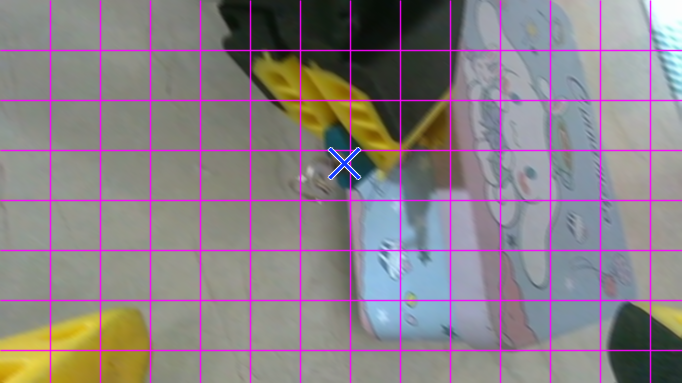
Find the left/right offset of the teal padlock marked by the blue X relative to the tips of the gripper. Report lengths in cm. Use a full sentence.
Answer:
The off-center distance of the teal padlock marked by the blue X from the gripper centerline is 1.2 centimetres left.
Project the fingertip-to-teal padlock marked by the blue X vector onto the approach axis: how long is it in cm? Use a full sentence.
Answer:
Counting only the direction the gripper points, the teal padlock marked by the blue X is ahead of the jaw tips by 8.5 centimetres.
